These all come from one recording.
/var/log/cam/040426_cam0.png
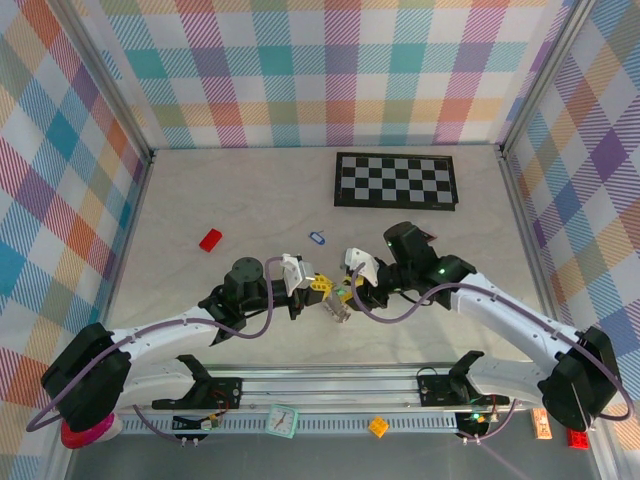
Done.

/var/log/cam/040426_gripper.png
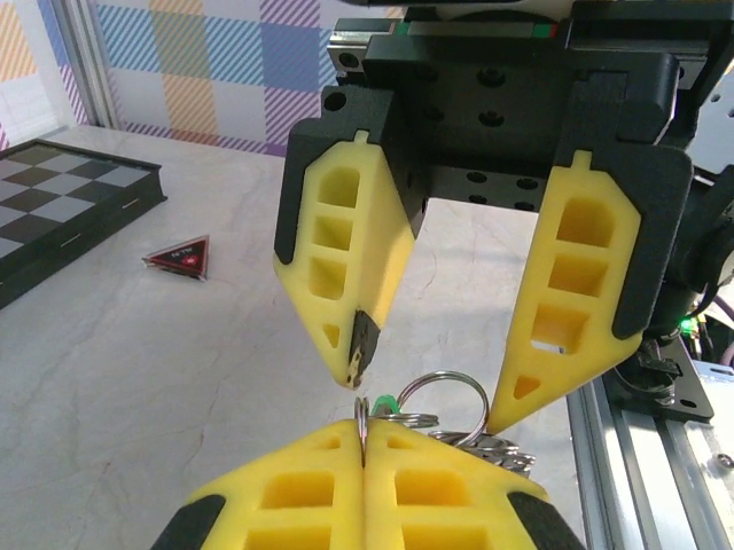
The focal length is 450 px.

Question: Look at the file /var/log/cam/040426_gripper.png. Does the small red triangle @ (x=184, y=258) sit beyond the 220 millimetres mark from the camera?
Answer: Yes

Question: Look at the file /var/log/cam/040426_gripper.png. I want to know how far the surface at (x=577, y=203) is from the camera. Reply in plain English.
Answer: I'd say 97 millimetres.

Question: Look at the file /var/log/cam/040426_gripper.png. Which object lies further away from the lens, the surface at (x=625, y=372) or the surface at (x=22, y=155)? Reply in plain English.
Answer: The surface at (x=22, y=155), I'd say.

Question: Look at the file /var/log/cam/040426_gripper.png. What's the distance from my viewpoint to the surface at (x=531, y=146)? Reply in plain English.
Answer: Maybe 127 millimetres.

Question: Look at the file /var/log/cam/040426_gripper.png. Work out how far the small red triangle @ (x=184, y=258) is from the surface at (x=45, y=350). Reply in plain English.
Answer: My estimate is 136 millimetres.

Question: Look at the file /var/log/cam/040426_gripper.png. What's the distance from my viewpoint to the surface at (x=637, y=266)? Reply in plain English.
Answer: It's roughly 92 millimetres from the lens.

